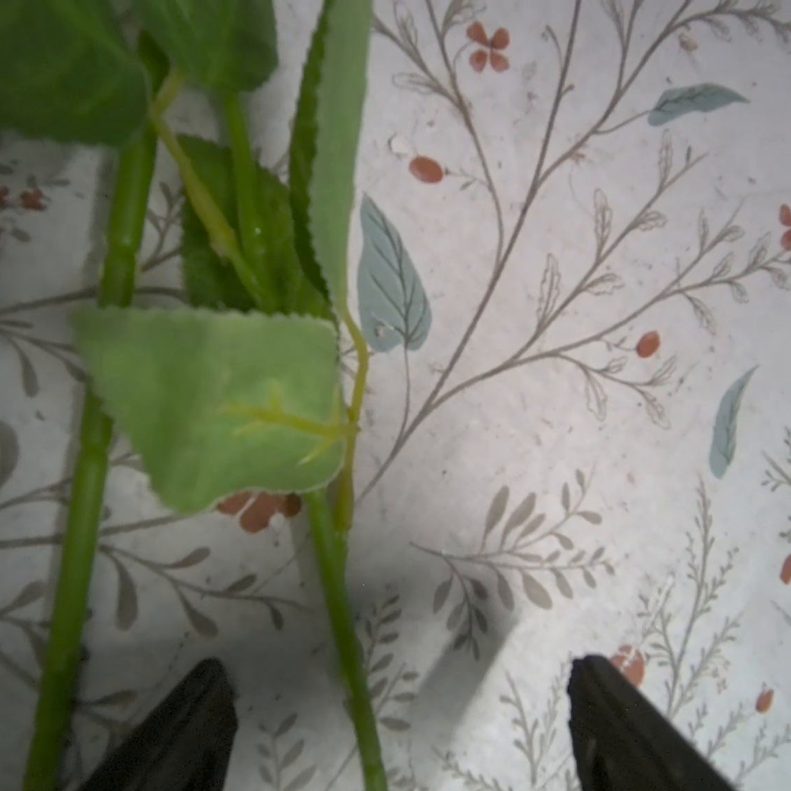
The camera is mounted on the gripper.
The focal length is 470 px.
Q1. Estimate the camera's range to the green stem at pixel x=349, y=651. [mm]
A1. about 103 millimetres

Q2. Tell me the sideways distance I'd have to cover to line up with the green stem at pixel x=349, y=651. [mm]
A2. 10 millimetres left

